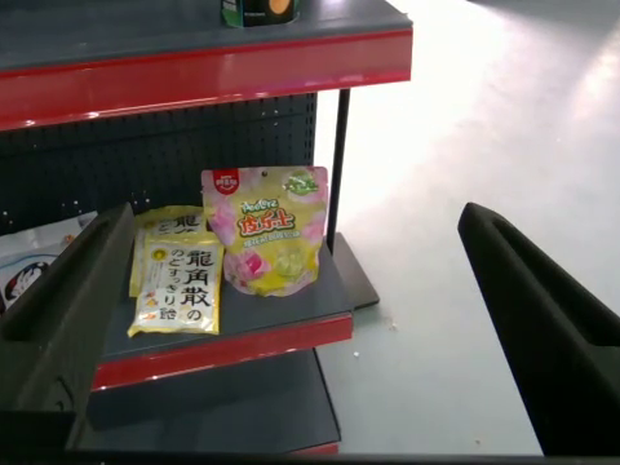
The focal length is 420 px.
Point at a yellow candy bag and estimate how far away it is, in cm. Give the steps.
Position in the image: (265, 202)
Edges: (213, 231), (323, 231)
Apparent size = 323 − 213 = 110 px
True size ≈ 15.7 cm
Distance from the camera = focal length × true size / apparent size = 420 × 15.7 / 110 = 59.9 cm
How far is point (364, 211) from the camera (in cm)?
151.1
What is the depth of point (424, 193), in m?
1.569
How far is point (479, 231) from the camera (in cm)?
11.5
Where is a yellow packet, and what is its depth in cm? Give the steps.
Position in the image: (178, 299)
Edges: (142, 283), (218, 287)
Apparent size = √((218 − 142)² + (287 − 283)²) = 76 px
True size ≈ 11.8 cm
Distance from the camera = focal length × true size / apparent size = 420 × 11.8 / 76 = 65.2 cm
